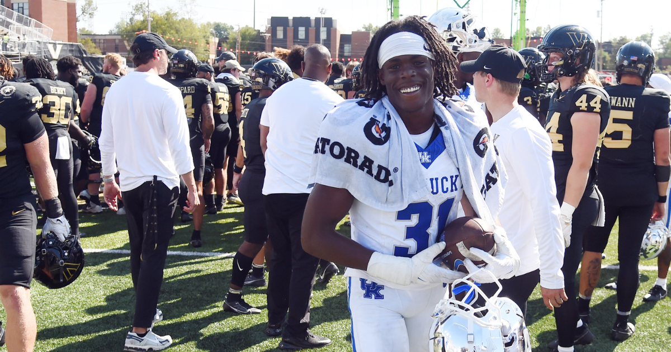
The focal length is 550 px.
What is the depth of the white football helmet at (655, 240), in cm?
504.7
